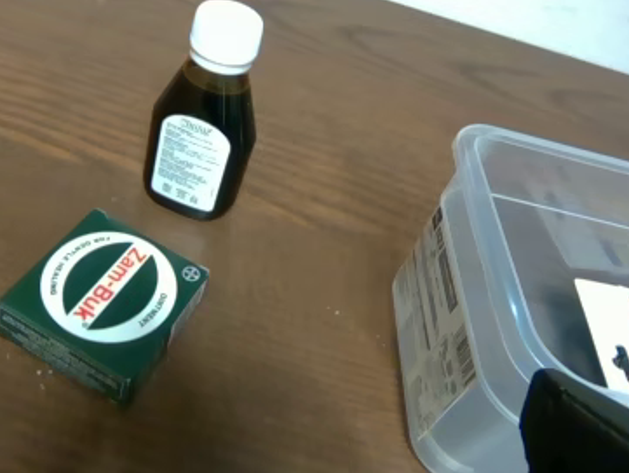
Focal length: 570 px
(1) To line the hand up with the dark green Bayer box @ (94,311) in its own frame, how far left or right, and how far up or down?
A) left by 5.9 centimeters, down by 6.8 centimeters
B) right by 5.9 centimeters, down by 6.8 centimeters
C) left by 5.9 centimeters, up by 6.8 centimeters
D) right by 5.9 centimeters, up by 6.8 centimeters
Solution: A
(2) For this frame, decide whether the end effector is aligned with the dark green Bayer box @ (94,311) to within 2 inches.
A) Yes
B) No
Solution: B
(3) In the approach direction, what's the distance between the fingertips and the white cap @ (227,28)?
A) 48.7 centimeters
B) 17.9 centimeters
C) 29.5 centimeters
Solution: B
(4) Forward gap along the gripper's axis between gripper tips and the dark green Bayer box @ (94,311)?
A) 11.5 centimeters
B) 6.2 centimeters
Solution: A
